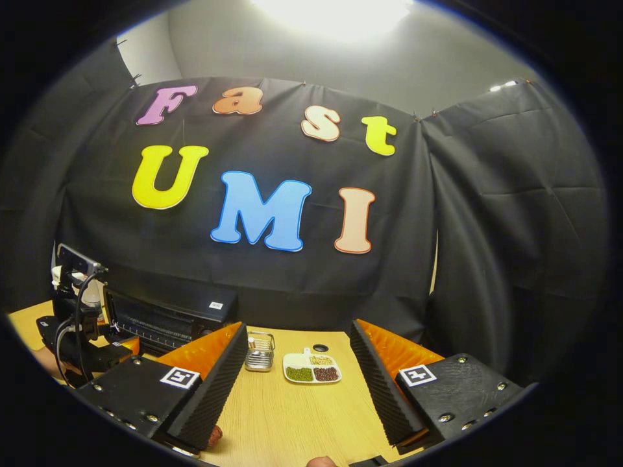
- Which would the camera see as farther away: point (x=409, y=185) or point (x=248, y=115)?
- Point (x=409, y=185) is farther.
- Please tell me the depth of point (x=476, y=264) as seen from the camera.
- It's about 65.5 cm away.
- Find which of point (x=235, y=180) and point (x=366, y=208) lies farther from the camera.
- Point (x=366, y=208).
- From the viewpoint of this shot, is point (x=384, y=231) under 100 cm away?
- yep
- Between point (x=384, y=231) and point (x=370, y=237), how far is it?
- About 7.8 cm.
